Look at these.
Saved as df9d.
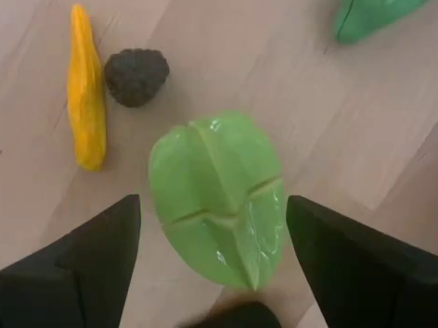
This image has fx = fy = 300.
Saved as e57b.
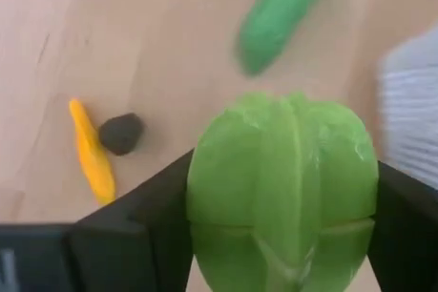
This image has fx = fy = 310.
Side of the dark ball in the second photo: left.
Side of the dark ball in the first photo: left.
